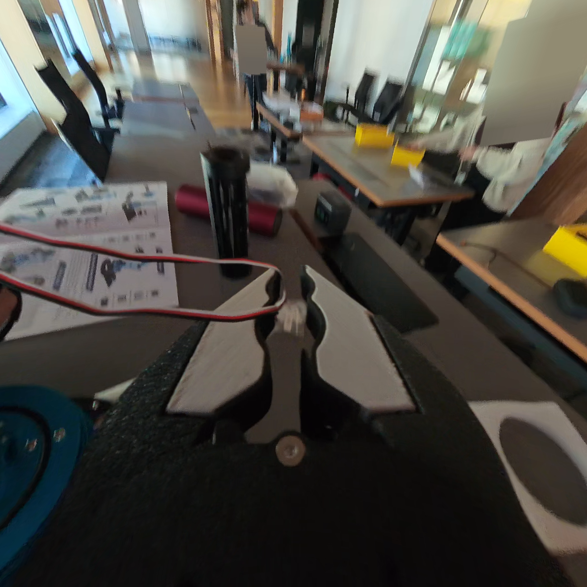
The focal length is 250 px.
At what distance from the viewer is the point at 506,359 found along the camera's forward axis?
0.35 m

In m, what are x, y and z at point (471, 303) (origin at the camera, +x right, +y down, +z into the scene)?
(1.483, 0.080, 2.054)

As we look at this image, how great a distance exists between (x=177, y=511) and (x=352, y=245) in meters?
0.50

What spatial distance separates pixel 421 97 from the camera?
4036mm

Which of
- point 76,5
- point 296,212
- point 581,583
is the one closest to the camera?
point 581,583

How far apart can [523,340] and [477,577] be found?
2.33 meters

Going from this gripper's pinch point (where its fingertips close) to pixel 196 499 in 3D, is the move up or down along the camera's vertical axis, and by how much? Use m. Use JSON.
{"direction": "down", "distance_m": 0.052}

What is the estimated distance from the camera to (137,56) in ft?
16.03

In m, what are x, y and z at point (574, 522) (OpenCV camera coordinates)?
(0.253, 0.206, 0.221)

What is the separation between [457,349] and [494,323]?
2.02m

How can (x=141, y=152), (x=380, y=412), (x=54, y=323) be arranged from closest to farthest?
(x=380, y=412) → (x=54, y=323) → (x=141, y=152)

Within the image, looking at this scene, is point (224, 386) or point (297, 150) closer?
point (224, 386)

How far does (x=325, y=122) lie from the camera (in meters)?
2.79

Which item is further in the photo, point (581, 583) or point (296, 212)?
point (296, 212)

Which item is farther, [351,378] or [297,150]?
[297,150]

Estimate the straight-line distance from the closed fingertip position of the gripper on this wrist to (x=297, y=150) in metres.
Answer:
4.39

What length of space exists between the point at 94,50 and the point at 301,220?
686.9 centimetres

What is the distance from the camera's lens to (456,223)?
1755mm

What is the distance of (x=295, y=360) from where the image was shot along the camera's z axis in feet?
1.02

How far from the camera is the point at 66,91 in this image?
2.04 meters

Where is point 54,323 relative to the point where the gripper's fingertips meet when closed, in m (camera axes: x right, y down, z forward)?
(-0.302, 0.053, 0.160)

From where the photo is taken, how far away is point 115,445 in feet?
0.18

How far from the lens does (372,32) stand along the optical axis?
4.62 m

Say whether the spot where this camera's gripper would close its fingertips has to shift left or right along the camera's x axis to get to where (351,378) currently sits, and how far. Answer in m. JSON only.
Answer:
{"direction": "right", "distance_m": 0.017}

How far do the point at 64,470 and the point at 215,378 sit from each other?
0.17 m

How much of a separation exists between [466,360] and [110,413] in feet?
1.31

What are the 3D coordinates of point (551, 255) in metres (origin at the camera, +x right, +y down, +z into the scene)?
(1.101, -0.164, 1.053)
